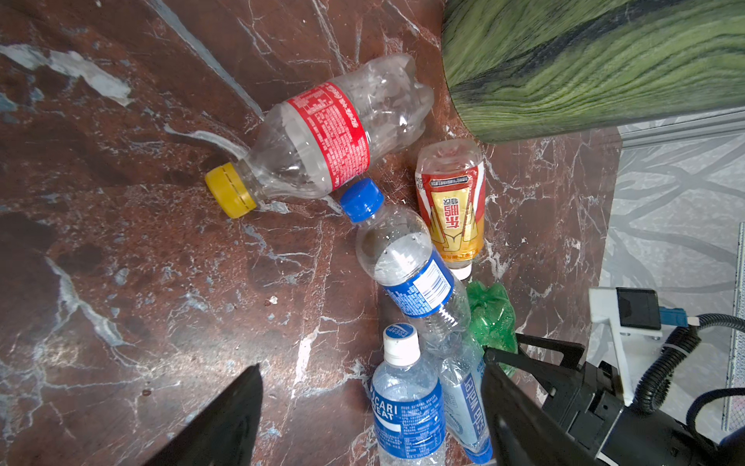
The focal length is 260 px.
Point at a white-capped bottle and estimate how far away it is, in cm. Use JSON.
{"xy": [407, 389], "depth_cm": 21.3}
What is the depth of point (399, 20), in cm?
25.1
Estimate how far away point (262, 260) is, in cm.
19.1
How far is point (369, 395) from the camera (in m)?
0.254
